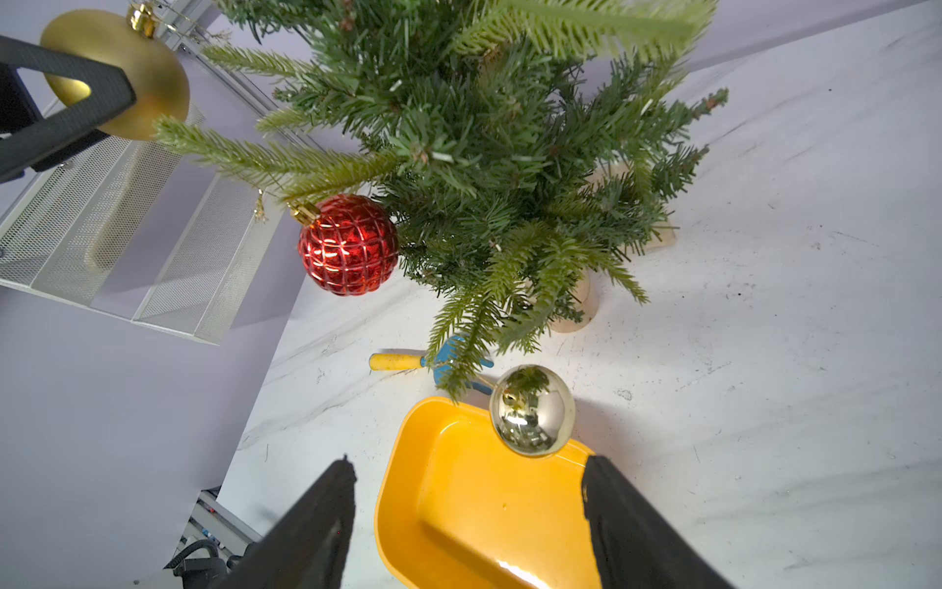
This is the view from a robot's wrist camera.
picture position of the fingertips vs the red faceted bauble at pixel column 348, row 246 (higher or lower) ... lower
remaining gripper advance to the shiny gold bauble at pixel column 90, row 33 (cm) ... 13.7
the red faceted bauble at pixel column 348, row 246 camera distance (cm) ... 18.2
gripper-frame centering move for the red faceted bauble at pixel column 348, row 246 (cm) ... left by 6.6 and up by 2.6
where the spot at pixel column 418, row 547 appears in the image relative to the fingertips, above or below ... below
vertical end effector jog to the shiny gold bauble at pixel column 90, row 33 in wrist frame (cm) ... up by 12.1
